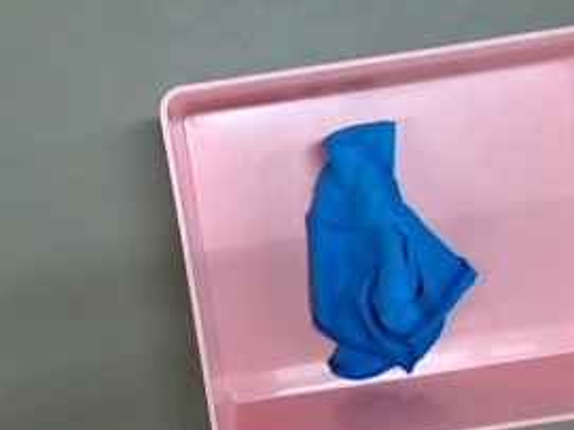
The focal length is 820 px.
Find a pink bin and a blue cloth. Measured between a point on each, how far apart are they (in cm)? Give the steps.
Pink bin: pixel (553, 157), depth ~ 58.4 cm
Blue cloth: pixel (388, 280), depth ~ 55.4 cm
Gap across the image ~ 15.4 cm
Depth gap = 58.4 - 55.4 = 3.0 cm
Distance = sqrt(gap across the image**2 + depth gap**2) = sqrt(15.4**2 + 3.0**2) = 15.7 cm
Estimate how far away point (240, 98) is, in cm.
54.9
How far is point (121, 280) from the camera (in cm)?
59.8
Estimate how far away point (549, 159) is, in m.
0.58
